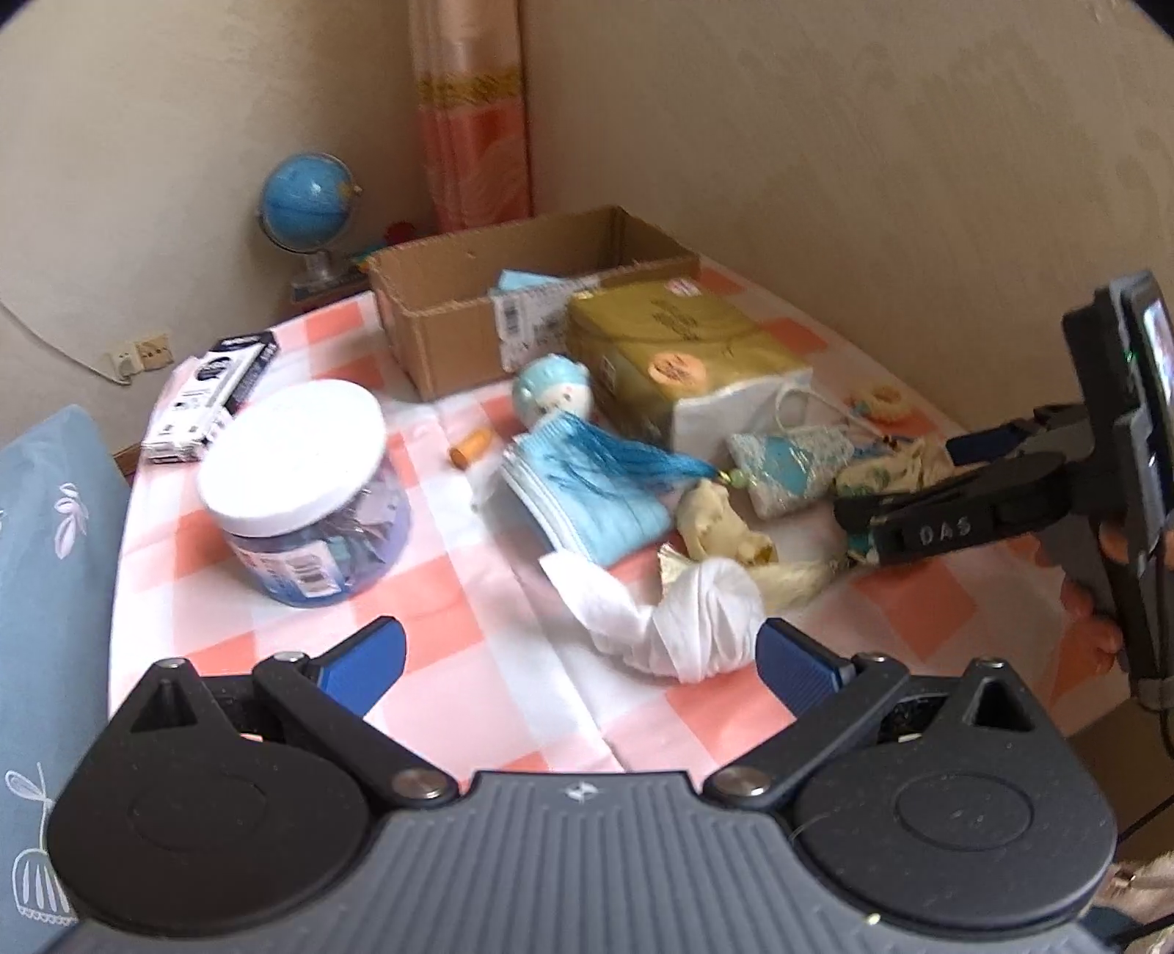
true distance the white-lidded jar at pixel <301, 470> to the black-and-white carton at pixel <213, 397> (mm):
227
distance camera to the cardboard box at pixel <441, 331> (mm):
325
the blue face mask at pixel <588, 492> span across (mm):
51
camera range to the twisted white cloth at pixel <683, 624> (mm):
202
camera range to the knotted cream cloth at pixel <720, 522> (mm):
247
